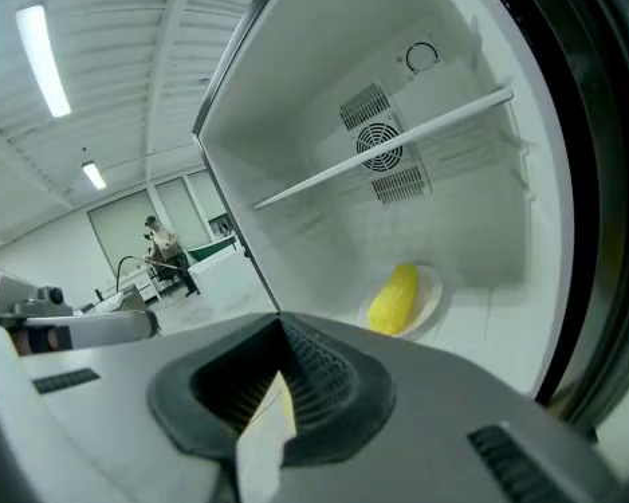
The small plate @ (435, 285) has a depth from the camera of 0.356 metres.
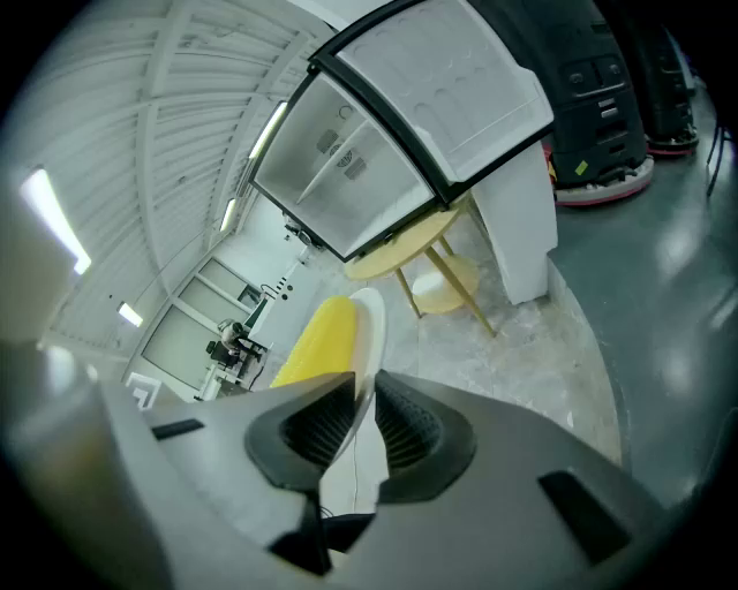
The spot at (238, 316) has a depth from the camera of 3.649 metres.
